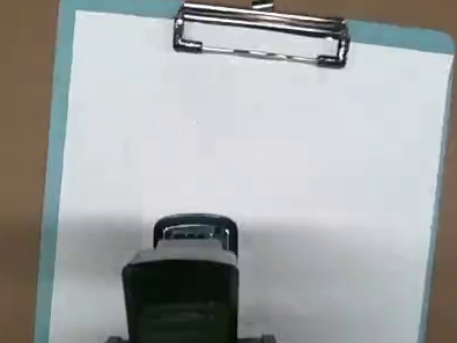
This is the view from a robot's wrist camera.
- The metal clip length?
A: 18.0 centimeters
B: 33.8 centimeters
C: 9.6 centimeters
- C
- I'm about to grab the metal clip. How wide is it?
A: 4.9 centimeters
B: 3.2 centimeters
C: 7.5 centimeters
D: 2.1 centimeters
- B
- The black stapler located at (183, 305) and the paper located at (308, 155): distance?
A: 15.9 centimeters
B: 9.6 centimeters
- A
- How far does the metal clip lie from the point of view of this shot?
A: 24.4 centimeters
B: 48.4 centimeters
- A
